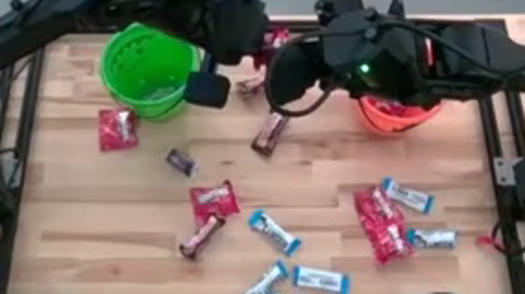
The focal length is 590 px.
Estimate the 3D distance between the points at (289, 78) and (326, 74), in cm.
6.2
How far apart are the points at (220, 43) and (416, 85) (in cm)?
21.7
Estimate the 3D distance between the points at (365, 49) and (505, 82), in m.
0.147
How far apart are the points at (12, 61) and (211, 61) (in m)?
0.227
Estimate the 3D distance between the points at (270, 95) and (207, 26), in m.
0.109
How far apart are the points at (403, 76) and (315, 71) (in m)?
0.116
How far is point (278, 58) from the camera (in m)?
0.620
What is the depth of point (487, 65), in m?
0.559
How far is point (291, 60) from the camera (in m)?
0.618
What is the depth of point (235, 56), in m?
0.720
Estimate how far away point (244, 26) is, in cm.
65.2
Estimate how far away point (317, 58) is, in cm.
67.5
